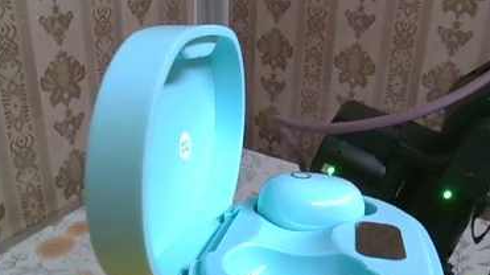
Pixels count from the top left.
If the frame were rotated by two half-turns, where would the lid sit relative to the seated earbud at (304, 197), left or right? left
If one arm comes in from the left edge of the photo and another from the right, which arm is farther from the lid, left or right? right
